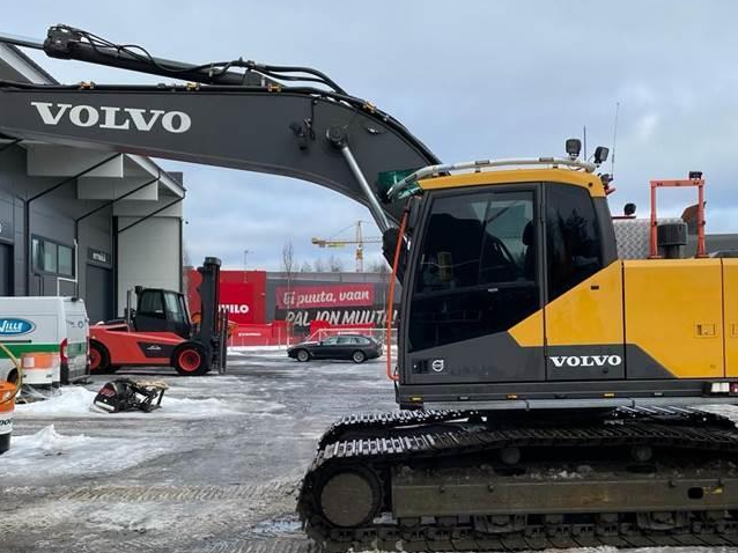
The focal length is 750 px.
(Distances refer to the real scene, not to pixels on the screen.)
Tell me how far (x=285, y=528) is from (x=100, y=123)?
361 centimetres

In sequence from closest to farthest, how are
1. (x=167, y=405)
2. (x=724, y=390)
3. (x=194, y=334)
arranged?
1. (x=724, y=390)
2. (x=167, y=405)
3. (x=194, y=334)

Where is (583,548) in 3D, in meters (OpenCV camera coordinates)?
(1.52, 1.92, 5.11)

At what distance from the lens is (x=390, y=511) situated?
17.8 ft

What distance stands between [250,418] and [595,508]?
28.1 feet

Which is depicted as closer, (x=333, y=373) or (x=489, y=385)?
(x=489, y=385)

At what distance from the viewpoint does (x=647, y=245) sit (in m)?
5.66

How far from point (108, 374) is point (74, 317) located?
5727mm

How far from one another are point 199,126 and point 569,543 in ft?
14.3

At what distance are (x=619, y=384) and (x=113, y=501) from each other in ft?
15.0

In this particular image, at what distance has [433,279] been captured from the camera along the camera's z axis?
17.3ft

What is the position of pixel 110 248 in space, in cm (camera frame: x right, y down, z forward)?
(-1069, -114, 3171)

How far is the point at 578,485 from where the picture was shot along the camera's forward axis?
17.0 feet

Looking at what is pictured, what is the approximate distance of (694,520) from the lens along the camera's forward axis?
5.31 meters

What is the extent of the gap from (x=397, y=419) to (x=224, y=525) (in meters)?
1.64

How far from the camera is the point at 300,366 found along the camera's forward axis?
2698 centimetres

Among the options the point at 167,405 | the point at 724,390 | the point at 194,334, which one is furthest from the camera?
the point at 194,334

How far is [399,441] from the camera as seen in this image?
5508 millimetres

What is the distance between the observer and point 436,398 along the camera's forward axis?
5.18 meters

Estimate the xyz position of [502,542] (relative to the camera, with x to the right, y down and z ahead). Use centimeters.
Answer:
(95, 189, 518)

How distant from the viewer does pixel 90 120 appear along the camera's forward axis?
630 cm

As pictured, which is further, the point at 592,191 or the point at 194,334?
the point at 194,334
